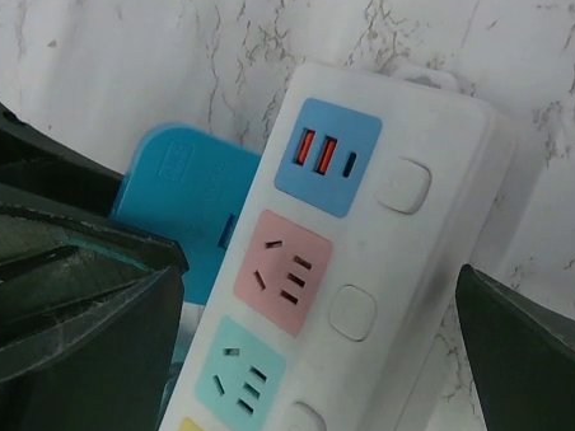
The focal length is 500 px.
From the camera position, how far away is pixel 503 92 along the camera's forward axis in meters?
0.163

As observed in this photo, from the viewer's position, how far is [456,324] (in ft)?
0.533

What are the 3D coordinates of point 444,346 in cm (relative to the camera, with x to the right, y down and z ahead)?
(5.3, 4.4, 16.4)

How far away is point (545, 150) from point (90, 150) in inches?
10.05

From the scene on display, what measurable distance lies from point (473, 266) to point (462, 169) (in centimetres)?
4.1

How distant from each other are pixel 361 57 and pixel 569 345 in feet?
0.476

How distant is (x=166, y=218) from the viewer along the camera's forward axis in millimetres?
190

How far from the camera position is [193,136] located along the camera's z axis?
18.5cm

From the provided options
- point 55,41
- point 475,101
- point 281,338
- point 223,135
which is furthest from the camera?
point 55,41

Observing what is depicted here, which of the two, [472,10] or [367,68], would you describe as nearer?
[472,10]

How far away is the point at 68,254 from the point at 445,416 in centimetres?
13.7

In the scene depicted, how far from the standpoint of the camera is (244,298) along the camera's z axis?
7.07 inches

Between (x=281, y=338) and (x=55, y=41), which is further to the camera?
(x=55, y=41)

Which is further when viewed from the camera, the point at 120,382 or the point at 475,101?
the point at 475,101

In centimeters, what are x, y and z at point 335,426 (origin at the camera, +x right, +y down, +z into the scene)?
(1.5, 6.4, 15.1)

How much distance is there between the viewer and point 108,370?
10.3 cm

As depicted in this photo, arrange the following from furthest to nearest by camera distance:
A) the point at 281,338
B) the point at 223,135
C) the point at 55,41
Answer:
1. the point at 55,41
2. the point at 223,135
3. the point at 281,338

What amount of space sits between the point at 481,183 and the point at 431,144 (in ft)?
0.061

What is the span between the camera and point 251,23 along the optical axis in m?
0.240

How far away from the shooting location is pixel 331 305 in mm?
157

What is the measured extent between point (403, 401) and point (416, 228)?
0.201ft

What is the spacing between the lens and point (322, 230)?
16.3cm

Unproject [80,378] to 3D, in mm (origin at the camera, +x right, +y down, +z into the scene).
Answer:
(-37, 29, 92)
